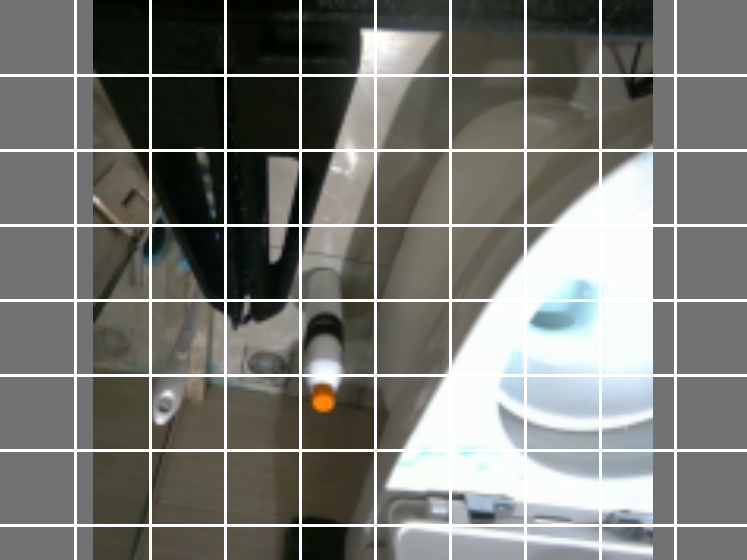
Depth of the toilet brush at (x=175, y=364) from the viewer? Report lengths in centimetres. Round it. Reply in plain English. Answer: Seen from the camera, the toilet brush at (x=175, y=364) lies at a depth of 49 centimetres.
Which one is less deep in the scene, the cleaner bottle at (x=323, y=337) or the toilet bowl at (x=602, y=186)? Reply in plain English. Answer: Depth-wise, of the cleaner bottle at (x=323, y=337) and the toilet bowl at (x=602, y=186), the nearer is the toilet bowl.
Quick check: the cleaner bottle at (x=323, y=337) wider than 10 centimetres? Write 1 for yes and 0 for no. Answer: 0
